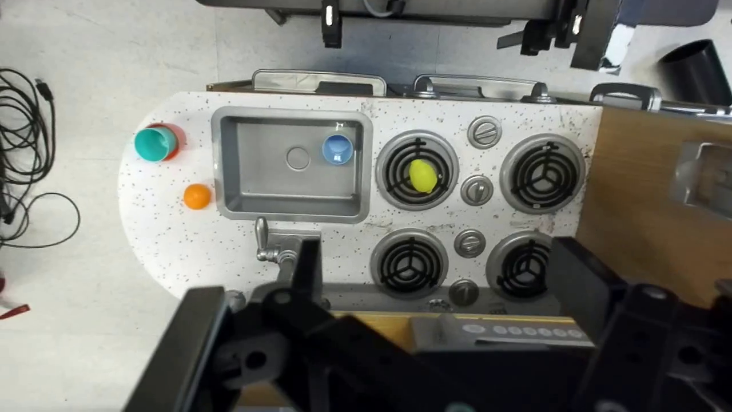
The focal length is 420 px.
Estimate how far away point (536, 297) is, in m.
0.726
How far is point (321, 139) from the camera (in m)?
0.720
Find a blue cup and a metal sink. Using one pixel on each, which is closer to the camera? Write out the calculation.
Blue cup: at (337, 149), depth ≈ 65.3 cm
Metal sink: at (260, 166), depth ≈ 72.6 cm
Depths: 65.3 < 72.6
Closer: blue cup
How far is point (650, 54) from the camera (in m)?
1.132
